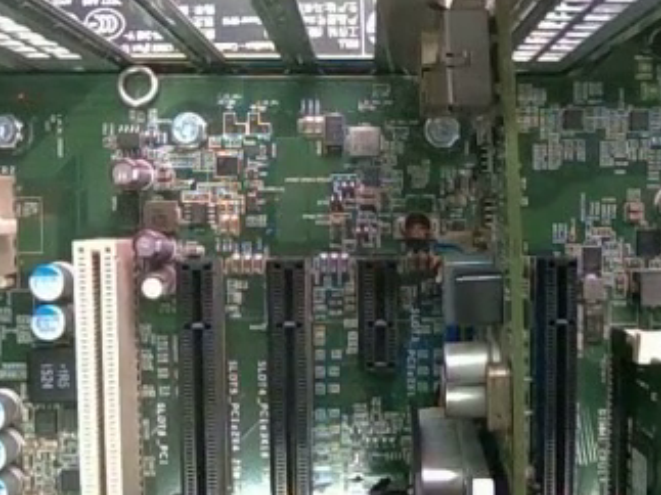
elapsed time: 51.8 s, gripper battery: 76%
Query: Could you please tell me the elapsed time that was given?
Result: 51.8 s
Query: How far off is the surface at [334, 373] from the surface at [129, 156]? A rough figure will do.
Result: 69 mm
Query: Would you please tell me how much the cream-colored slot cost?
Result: I'm sorry, but its price can't be told from the photo.
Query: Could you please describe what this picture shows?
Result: It shows a close-up view of the inside of a computer, with a green circuit board holding long expansion slots, round capacitors and many small electronic components.
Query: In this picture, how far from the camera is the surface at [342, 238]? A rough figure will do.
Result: 189 mm
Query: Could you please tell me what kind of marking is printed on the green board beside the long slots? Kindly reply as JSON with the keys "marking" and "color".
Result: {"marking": "printed lettering", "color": "white"}
